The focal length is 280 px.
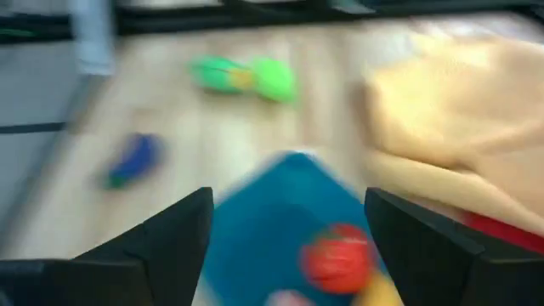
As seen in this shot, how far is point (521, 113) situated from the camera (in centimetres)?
26.1

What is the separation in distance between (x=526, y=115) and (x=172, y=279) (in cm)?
32.9

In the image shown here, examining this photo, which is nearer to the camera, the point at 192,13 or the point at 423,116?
the point at 423,116

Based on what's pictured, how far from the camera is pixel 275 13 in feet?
1.628

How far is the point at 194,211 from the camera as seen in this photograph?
8.4cm

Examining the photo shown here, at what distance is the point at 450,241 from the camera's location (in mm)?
65

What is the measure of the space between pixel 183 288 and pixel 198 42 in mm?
471

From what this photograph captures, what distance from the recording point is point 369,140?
327mm

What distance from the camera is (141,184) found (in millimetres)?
303

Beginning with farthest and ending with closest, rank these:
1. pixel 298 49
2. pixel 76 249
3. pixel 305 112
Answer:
pixel 298 49
pixel 305 112
pixel 76 249

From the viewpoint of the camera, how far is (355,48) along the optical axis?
17.67 inches

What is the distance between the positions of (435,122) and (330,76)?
165 millimetres

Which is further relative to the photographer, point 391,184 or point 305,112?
point 305,112

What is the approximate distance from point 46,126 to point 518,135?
53.5 cm

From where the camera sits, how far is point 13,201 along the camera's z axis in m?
0.295

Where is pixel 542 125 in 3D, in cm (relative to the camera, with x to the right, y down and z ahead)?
(23.4, -2.3, 23.5)

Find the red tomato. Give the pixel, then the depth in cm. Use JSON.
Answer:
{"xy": [337, 257], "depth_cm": 19.3}

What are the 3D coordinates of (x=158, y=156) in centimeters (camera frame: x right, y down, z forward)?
(-12.7, 0.5, 31.7)
